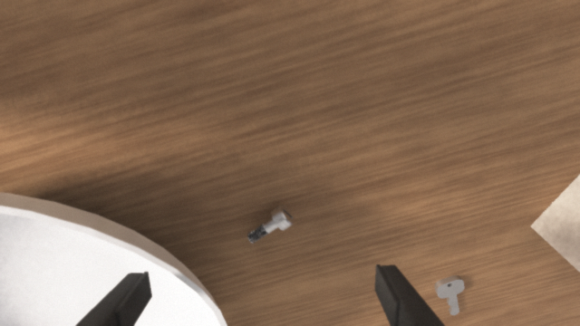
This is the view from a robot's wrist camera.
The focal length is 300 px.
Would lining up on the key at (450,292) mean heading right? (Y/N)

Y

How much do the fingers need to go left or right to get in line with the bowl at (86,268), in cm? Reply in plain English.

To be in line with the bowl at (86,268), the fingertips should slide 9.3 centimeters left.

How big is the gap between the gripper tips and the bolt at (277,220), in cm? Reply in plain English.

From the fingertips, the distance to the bolt at (277,220) comes to 3.4 centimeters.

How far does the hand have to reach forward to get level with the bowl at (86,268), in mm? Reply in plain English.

The forward distance from the fingertips along the gripper's pointing direction to the bowl at (86,268) is 38 millimeters.

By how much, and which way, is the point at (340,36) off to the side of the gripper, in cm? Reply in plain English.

The left/right displacement of the point at (340,36) relative to the tool tip is 2.9 centimeters right.

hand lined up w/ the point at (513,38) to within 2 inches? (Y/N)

N

